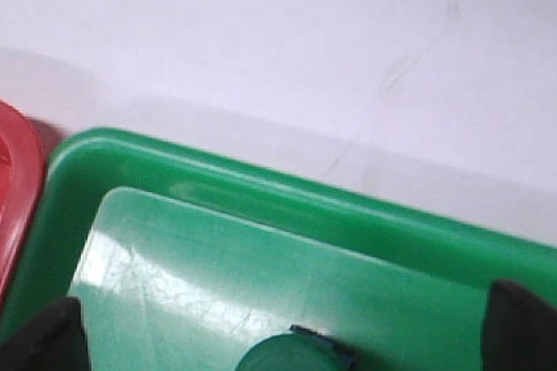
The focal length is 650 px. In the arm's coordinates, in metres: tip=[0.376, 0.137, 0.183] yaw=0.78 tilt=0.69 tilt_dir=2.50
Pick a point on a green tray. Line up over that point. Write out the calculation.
Green tray: pixel (192, 255)
Where the gripper would land: (327, 354)
Gap right in the picture ≈ -0.062 m
Gap up in the picture ≈ 0.045 m
Picture right, in the arm's axes = (cos(yaw), sin(yaw)) = (cos(0.78), sin(0.78)) = (0.711, 0.703)
Picture up, in the arm's axes = (-sin(yaw), cos(yaw)) = (-0.703, 0.711)
Move = gap right * picture right + gap up * picture up = -0.062 * (0.711, 0.703) + 0.045 * (-0.703, 0.711) = (-0.076, -0.012) m
Target = tip + move = (0.376, 0.137) + (-0.076, -0.012) = (0.300, 0.125) m
Length of the move = sqrt((-0.076)^2 + (-0.012)^2) = 0.077 m
Lined up already (within 0.02 m)? 0.077 >= 0.02, so no
